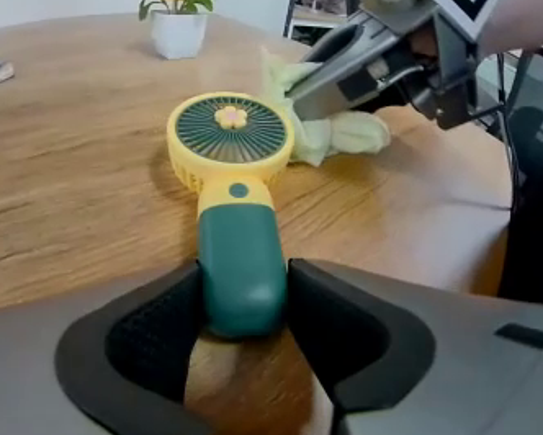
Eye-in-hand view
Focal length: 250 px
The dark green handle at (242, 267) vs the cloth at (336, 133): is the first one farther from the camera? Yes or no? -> No
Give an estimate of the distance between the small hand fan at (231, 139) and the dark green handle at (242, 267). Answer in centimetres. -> 7 cm or so.
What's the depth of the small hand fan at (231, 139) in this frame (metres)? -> Close to 0.12 m.
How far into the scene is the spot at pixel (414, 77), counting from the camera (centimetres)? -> The depth is 15 cm.
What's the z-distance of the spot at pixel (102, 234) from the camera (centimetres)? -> Around 12 cm.
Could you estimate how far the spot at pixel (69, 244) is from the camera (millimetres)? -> The spot at pixel (69, 244) sits about 110 mm away.
